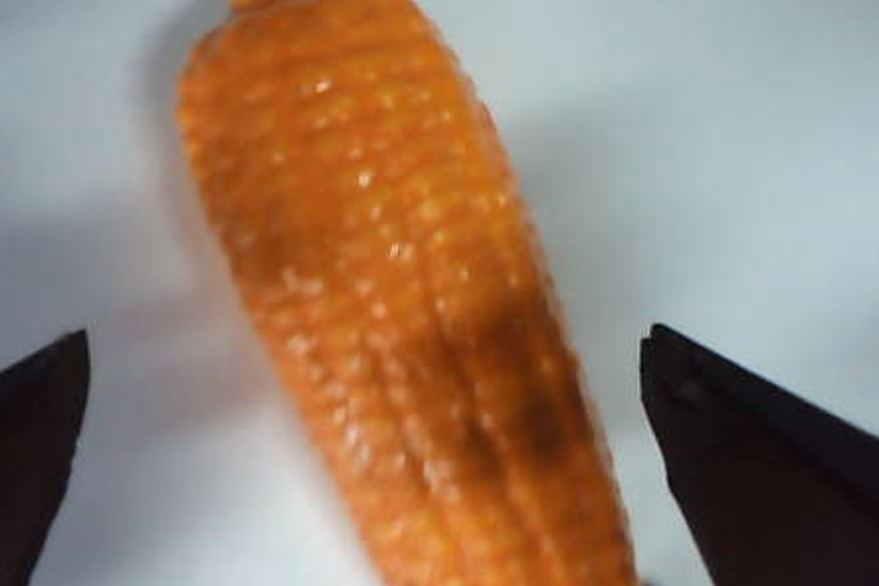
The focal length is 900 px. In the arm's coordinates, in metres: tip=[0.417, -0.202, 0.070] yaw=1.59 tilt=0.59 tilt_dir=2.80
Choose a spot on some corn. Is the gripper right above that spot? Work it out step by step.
Corn: pixel (396, 335)
Going straight down, the gripper lands at: (369, 359)
Offset right in the picture ≈ 0.003 m
Offset up in the picture ≈ 0.004 m
Picture right, in the arm's axes = (cos(yaw), sin(yaw)) = (cos(1.59), sin(1.59)) = (-0.019, 1.000)
Picture up, in the arm's axes = (-sin(yaw), cos(yaw)) = (-1.000, -0.019)
Move = offset right * picture right + offset up * picture up = 0.003 * (-0.019, 1.000) + 0.004 * (-1.000, -0.019) = (-0.004, 0.003) m
New position = tip + move = (0.417, -0.202) + (-0.004, 0.003) = (0.413, -0.199) m
Length of the move = sqrt((-0.004)^2 + 0.003^2) = 0.005 m
Lined up (within 0.02 m)? 0.005 < 0.02, so yes
